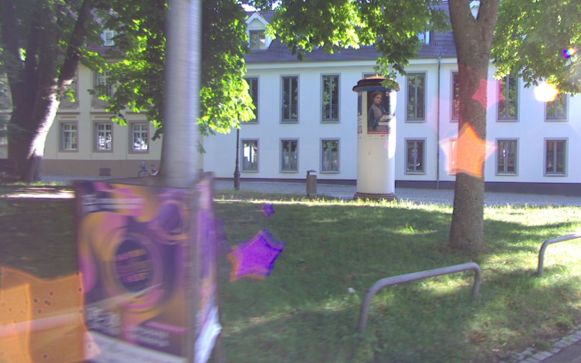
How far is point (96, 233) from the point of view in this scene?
19.8 ft

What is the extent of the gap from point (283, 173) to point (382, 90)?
12962 millimetres

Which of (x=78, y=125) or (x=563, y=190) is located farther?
(x=78, y=125)

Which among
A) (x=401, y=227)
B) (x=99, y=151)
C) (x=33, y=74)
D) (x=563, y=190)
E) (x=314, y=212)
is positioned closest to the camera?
(x=401, y=227)

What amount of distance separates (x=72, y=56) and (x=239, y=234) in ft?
42.2

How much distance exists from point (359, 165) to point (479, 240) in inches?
377

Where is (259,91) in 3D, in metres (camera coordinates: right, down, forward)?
(-1.83, -5.22, 27.71)

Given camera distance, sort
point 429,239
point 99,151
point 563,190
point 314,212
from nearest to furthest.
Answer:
point 429,239 < point 314,212 < point 563,190 < point 99,151

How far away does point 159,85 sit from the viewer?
14.5m

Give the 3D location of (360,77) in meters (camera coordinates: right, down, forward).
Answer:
(2.46, -3.48, 15.66)

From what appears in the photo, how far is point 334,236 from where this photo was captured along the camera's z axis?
270 inches

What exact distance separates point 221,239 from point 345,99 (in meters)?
21.3

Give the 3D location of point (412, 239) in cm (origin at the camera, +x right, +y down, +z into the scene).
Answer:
(189, 86, 695)

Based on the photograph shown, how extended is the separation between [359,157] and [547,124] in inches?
547

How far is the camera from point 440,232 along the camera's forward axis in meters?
7.74

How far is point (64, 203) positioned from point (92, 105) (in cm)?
2461

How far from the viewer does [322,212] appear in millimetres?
9033

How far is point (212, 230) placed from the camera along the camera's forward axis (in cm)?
664

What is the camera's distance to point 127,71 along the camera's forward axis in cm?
1573

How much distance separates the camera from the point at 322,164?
26998 mm

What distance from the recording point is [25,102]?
52.2ft

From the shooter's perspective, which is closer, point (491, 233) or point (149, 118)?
point (491, 233)

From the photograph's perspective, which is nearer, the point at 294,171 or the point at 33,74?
the point at 33,74
